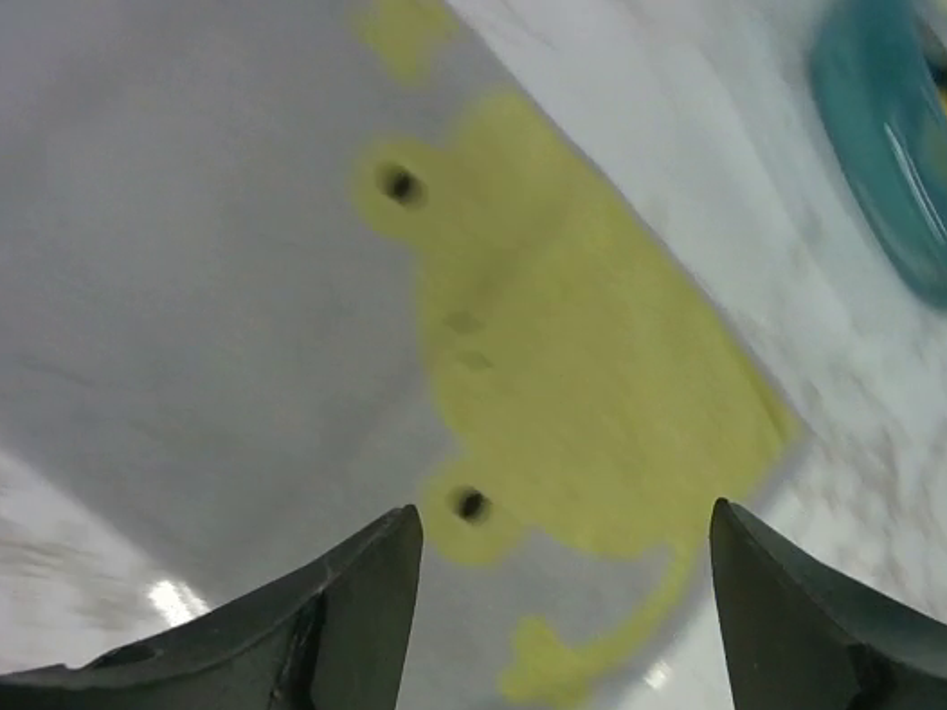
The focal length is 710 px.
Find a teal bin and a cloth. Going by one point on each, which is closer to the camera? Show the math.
Teal bin: pixel (902, 161), depth ≈ 32.1 cm
Cloth: pixel (310, 280), depth ≈ 28.7 cm
Comparison: 28.7 < 32.1
Closer: cloth
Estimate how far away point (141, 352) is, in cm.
26.6
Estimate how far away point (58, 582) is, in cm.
25.6
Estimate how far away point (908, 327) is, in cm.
39.7
